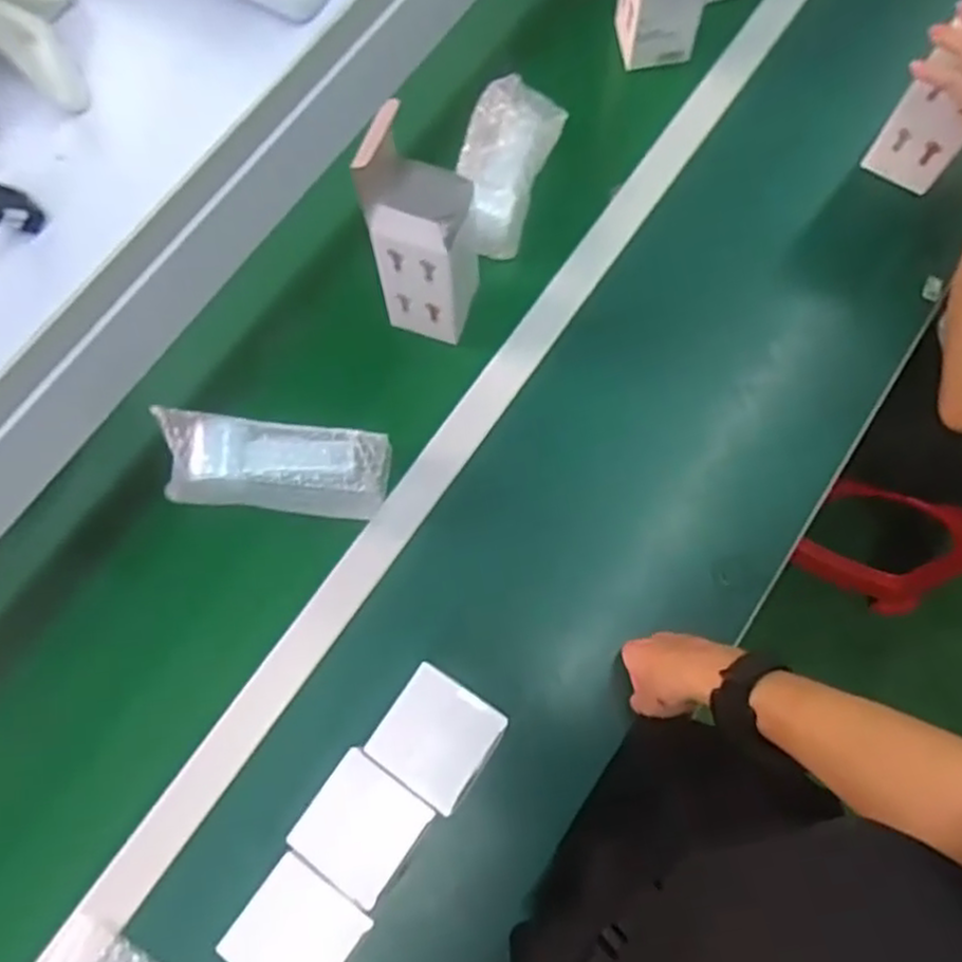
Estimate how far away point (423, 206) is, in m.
0.64
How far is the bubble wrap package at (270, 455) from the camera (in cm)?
71.9
